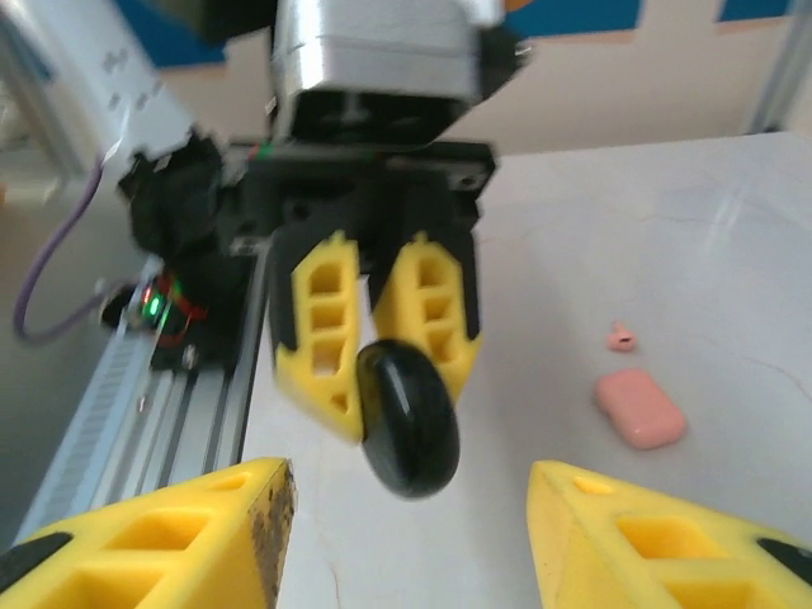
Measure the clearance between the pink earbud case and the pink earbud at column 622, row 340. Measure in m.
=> Around 0.037m
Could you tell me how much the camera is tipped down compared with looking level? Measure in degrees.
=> Around 42 deg
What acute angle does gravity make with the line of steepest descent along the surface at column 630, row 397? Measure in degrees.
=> Around 89 deg
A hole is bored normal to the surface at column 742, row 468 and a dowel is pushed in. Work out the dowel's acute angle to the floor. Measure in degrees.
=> Around 90 deg
